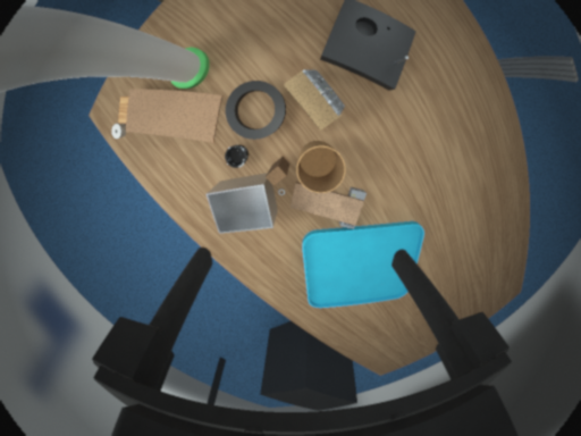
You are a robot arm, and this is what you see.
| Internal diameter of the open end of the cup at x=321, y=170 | 76 millimeters |
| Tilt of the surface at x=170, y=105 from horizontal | 8 degrees |
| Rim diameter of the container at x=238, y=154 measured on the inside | 38 millimeters |
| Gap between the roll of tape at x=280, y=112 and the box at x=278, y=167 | 49 millimeters |
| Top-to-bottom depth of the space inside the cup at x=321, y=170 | 85 millimeters |
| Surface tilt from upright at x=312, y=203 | 80 degrees |
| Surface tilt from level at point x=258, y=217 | 89 degrees |
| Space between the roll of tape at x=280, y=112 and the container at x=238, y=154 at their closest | 18 millimeters |
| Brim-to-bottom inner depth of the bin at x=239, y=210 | 75 millimeters |
